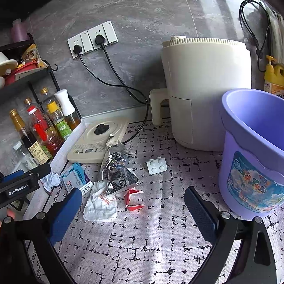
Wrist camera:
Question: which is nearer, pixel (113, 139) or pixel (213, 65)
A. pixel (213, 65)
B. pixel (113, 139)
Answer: A.

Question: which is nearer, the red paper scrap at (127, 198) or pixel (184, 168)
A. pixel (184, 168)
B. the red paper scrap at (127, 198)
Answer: B.

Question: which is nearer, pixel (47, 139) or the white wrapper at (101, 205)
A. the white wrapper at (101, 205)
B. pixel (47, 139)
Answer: A.

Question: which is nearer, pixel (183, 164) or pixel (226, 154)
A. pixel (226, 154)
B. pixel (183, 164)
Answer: A.

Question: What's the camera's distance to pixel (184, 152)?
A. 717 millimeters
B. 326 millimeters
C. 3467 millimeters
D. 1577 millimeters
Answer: B.

